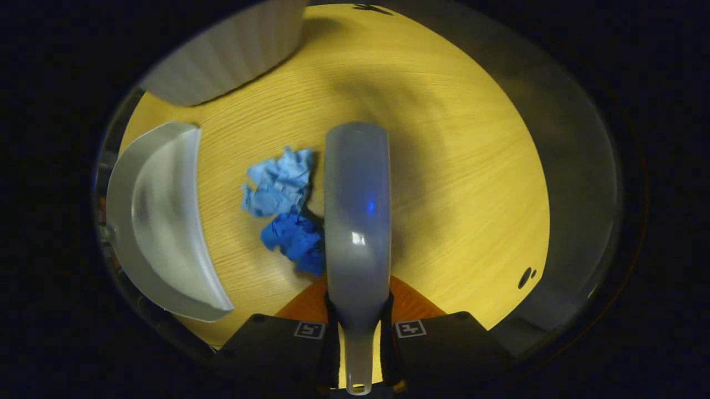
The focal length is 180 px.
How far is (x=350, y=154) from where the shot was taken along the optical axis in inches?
3.32

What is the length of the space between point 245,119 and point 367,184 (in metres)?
0.133

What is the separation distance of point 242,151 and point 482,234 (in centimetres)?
26.9

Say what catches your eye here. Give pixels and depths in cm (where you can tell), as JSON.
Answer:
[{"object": "dustpan", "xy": [161, 221]}, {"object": "small broom", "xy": [358, 210], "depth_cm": 8.5}]

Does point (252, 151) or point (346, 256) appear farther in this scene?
point (252, 151)

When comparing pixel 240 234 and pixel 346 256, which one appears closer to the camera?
pixel 346 256

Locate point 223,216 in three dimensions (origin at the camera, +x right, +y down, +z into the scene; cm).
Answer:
(-11.3, 1.2, 12.1)

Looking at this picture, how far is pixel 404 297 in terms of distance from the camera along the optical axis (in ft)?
0.303

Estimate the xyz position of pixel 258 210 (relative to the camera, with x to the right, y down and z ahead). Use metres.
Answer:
(-0.069, 0.005, 0.113)

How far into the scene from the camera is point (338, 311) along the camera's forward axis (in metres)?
0.091

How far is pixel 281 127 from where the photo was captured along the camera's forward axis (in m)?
0.126

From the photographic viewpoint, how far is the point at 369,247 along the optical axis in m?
0.086

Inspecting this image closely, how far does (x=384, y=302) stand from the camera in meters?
0.092

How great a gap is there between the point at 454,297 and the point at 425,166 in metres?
0.187

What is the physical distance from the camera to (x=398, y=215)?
0.149m

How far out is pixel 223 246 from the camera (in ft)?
0.398

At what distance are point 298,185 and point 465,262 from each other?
19.9cm
